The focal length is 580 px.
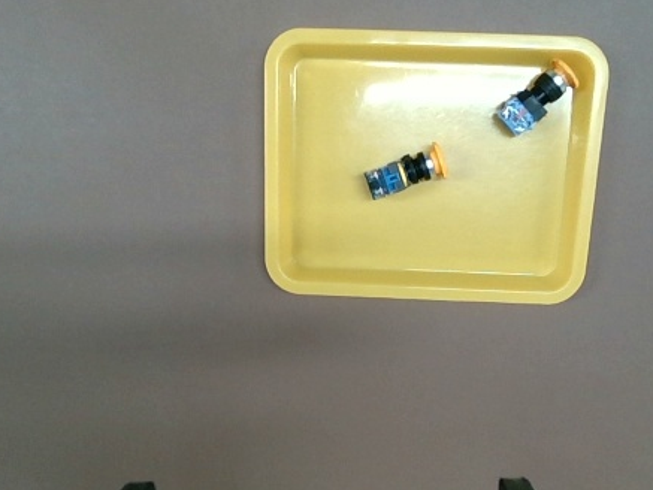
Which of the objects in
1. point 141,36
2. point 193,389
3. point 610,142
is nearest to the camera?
point 610,142

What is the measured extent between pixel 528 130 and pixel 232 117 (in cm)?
30.4

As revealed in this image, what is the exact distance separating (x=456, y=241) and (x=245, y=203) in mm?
229

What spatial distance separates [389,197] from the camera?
24.15 inches

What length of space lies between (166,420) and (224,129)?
1.136ft

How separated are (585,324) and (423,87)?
0.308 metres

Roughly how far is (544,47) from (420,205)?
193 mm

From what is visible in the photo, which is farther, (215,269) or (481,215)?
(215,269)

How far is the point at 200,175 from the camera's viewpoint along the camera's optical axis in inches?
24.94

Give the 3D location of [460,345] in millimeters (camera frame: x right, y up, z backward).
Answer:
(150, -112, -630)

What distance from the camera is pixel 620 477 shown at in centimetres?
63.4

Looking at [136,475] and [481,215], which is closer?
[481,215]

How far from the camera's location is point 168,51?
24.26 inches

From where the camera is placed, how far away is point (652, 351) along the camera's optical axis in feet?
1.989

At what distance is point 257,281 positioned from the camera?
645 millimetres

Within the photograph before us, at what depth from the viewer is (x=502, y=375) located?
63.1 centimetres

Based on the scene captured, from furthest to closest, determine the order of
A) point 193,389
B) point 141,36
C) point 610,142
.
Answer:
point 193,389 > point 141,36 > point 610,142

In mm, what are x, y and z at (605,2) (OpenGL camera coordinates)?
(273, 237, -557)

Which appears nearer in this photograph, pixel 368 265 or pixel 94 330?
pixel 368 265

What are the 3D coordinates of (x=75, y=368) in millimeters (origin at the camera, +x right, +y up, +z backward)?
(-294, -145, -690)

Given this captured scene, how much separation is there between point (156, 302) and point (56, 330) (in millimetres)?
128

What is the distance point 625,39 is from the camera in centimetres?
56.0

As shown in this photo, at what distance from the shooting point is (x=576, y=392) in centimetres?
62.4
